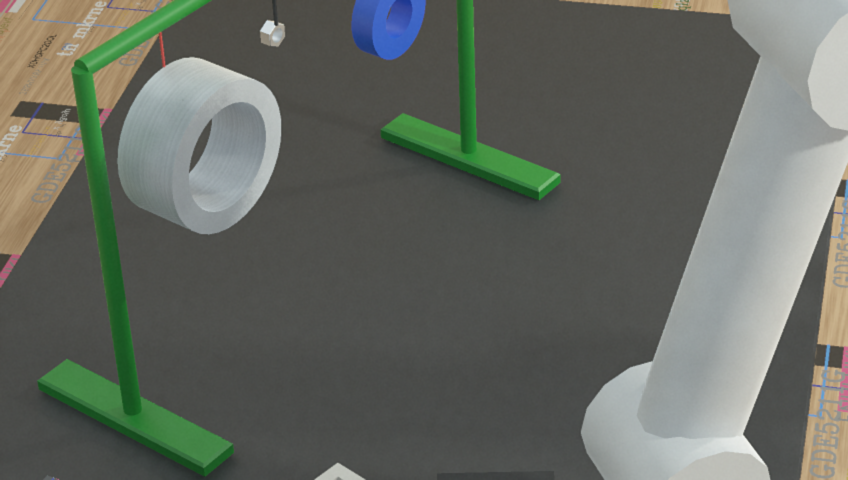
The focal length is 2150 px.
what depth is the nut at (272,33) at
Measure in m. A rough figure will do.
about 1.5 metres
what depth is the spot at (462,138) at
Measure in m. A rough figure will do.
about 1.7 metres
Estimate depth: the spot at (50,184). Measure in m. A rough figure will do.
about 3.0 metres
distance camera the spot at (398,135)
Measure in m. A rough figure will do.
about 1.8 metres
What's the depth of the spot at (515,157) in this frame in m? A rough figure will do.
about 1.7 metres
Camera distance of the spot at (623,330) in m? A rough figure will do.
about 1.6 metres
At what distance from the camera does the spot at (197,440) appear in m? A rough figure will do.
about 1.5 metres
